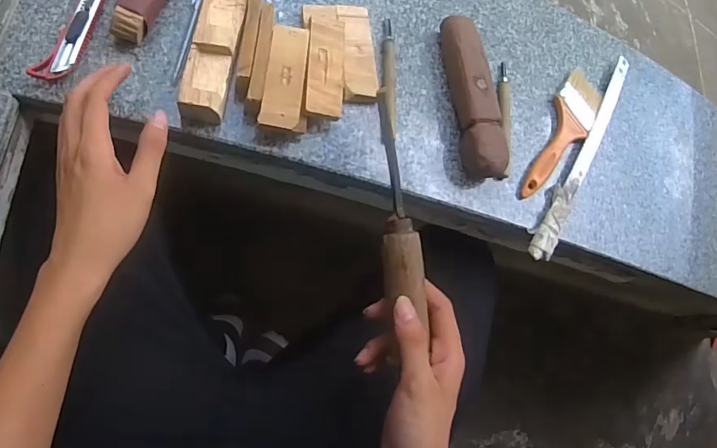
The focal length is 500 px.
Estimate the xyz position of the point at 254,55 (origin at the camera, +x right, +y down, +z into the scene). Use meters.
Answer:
(-0.084, -0.143, 0.399)

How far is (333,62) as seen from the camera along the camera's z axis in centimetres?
42.7

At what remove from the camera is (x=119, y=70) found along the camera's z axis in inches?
13.32

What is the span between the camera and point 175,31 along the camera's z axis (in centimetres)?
41.3

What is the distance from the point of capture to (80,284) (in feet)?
1.009

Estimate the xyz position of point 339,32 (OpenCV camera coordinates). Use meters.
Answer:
(-0.012, -0.175, 0.436)

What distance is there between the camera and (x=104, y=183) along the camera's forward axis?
1.028 ft

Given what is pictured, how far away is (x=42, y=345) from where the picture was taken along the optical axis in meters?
0.286

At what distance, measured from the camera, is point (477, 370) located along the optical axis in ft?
3.713

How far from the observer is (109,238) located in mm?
320

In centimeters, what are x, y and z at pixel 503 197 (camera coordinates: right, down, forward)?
(14.5, -2.5, 48.0)

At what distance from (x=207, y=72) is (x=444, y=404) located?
1.068 ft

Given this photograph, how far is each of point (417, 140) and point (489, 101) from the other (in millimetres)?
80

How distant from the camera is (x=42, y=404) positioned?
28.8 centimetres

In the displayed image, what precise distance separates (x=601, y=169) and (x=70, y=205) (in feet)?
1.760

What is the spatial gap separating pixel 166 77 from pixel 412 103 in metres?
0.231
